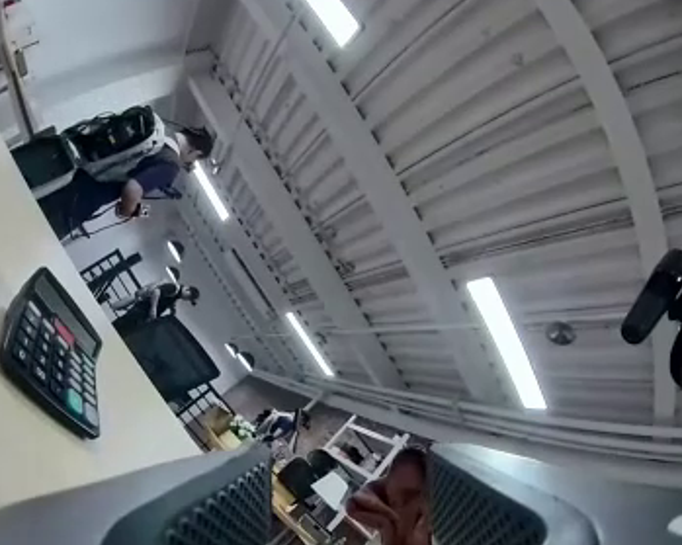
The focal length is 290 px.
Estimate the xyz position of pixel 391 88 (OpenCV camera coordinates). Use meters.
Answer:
(0.399, -1.512, 2.212)

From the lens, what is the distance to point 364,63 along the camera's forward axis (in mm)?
2245

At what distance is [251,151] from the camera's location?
381.0cm

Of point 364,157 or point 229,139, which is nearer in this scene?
point 364,157

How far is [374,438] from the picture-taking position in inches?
121.75

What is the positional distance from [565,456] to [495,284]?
78.77 inches

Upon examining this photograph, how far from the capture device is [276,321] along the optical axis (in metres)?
4.962

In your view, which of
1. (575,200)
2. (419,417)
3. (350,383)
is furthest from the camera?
(350,383)

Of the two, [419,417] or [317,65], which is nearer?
[317,65]

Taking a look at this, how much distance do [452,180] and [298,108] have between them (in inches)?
74.35

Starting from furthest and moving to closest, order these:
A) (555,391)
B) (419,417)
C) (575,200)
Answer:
1. (419,417)
2. (555,391)
3. (575,200)

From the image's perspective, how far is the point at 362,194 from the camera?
3047 mm

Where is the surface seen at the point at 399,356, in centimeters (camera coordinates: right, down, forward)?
(83.6, 119.5, 401.4)

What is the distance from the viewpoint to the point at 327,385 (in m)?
4.956

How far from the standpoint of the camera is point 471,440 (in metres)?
2.840

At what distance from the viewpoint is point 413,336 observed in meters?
3.579

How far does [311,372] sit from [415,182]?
3830 millimetres

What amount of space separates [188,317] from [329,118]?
392.2cm

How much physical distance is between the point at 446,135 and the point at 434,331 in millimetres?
2082

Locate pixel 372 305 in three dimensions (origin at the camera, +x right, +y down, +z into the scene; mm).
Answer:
(420, 444, 3909)

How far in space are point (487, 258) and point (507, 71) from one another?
1.453 m

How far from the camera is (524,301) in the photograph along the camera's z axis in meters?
2.275
